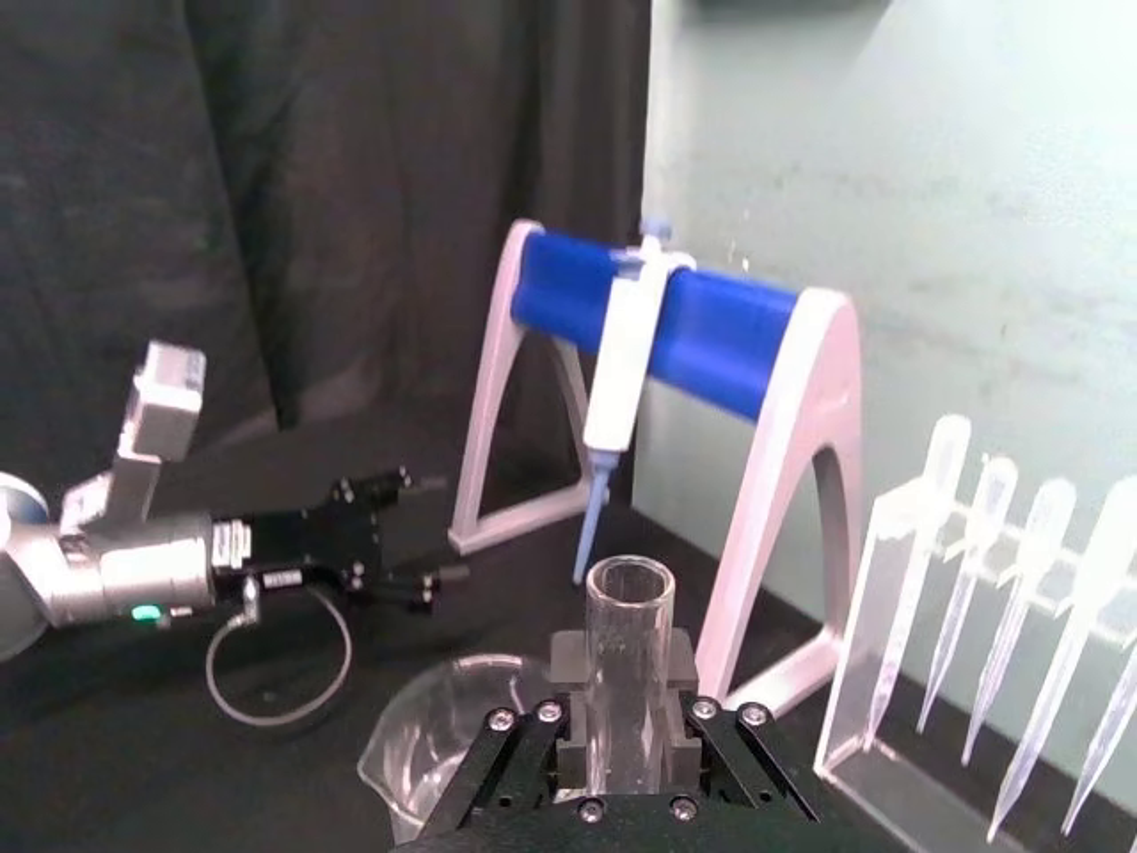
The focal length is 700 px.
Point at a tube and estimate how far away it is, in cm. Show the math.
Location: (629, 587)
Edges: (588, 675), (667, 675)
Span in the image = 667 - 588 = 79 px
Actual span ~ 1.6 cm
Distance = focal length * actual span / span in the image = 700 * 1.6 / 79 = 14.2 cm
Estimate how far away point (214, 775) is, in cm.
41.0
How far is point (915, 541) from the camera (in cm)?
33.1
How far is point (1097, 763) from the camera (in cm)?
29.8
